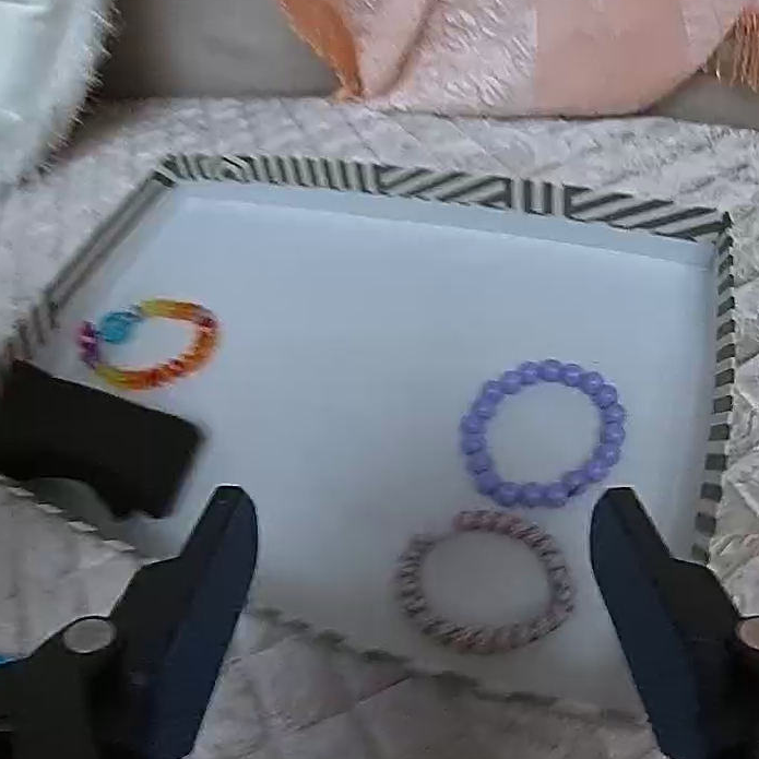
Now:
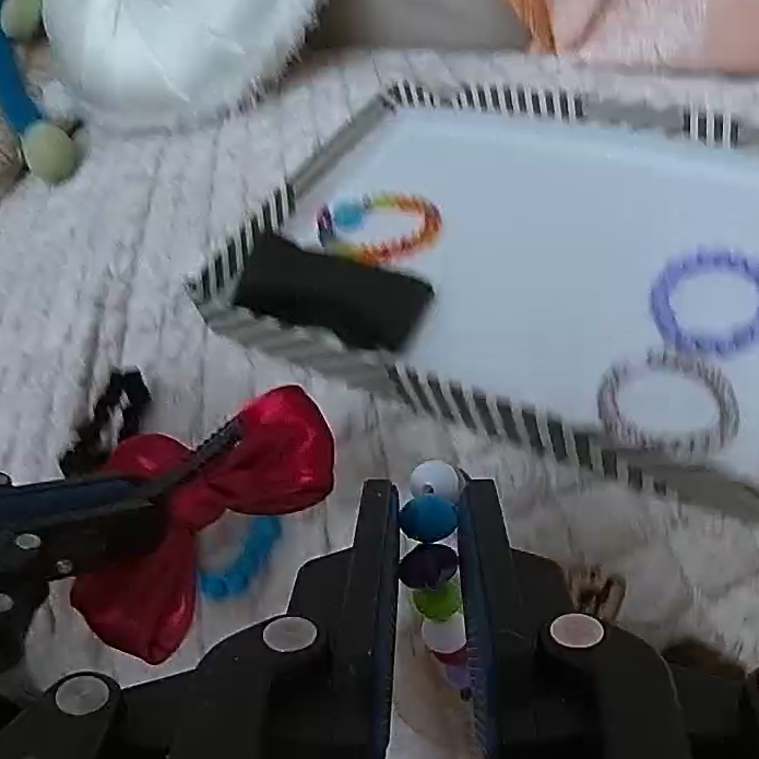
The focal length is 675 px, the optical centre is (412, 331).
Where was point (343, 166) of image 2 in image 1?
[113, 262]
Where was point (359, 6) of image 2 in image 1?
[157, 51]
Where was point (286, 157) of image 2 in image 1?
[63, 246]
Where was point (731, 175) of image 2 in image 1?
[566, 253]
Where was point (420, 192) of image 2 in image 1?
[196, 297]
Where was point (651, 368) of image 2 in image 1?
[463, 532]
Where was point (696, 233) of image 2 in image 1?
[520, 341]
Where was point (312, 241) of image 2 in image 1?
[73, 367]
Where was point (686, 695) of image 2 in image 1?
on the gripper
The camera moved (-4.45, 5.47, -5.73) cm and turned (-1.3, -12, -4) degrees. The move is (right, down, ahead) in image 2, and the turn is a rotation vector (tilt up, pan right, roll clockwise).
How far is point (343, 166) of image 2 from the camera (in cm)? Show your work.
In image 1: (113, 262)
Lens distortion: too large to triangulate
Estimated depth ≈ 45.3 cm
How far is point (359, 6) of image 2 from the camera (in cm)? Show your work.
In image 1: (157, 51)
Lens distortion: too large to triangulate
Estimated depth ≈ 64.7 cm
